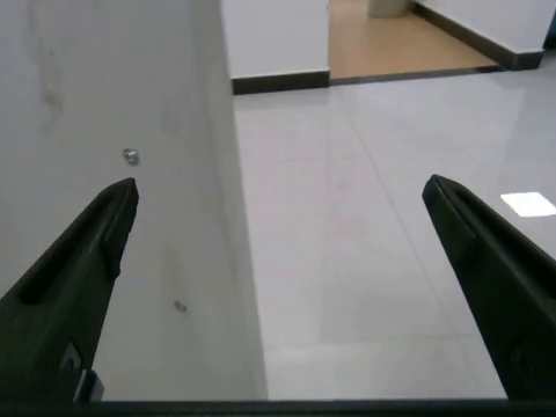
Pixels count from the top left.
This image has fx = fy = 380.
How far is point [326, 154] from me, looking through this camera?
134.9 cm
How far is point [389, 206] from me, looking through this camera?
114.5 cm
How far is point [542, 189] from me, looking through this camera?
119.3 cm
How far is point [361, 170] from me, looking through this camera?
128.0 cm
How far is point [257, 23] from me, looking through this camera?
158.3 cm
